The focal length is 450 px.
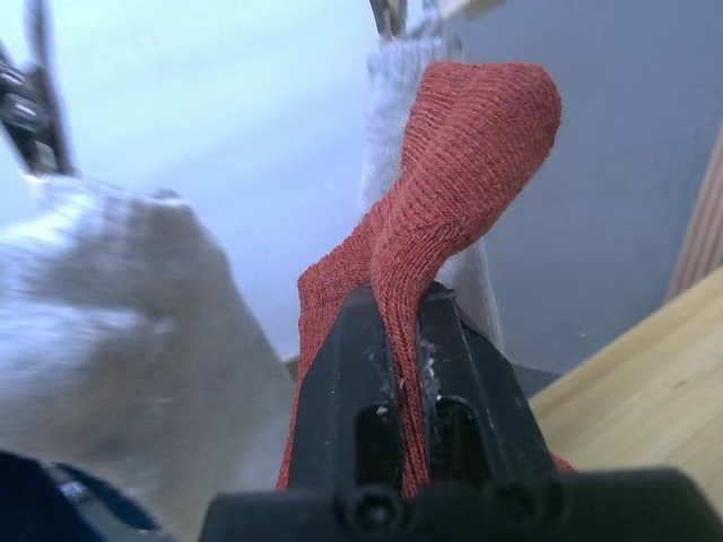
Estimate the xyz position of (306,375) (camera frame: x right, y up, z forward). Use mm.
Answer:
(-10, -17, 70)

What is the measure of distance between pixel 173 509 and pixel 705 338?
0.322 metres

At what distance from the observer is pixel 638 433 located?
23.5 cm

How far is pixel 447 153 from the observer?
80 mm

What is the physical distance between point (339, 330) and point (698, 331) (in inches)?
12.45

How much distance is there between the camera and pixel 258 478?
18.0 cm

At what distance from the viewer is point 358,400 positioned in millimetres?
63

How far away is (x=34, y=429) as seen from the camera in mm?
123

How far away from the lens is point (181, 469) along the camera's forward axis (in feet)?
0.545

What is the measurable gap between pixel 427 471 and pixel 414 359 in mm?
17

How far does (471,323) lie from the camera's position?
0.076 metres

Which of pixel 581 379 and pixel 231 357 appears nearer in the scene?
pixel 231 357

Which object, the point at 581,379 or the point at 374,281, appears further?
the point at 581,379

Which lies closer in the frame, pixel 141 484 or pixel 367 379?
pixel 367 379

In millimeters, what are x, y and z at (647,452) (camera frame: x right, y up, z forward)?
(141, -93, 225)

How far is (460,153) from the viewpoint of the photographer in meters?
0.078

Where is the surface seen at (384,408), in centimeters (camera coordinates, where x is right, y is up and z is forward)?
(0.2, -1.9, 6.2)

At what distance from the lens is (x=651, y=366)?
0.274 meters

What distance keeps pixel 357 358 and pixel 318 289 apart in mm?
54

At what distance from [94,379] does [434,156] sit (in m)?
0.119

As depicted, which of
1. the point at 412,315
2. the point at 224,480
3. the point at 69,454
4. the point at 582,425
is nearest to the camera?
the point at 412,315

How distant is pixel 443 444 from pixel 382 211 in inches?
1.80

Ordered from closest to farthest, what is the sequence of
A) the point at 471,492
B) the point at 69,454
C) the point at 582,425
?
1. the point at 471,492
2. the point at 69,454
3. the point at 582,425
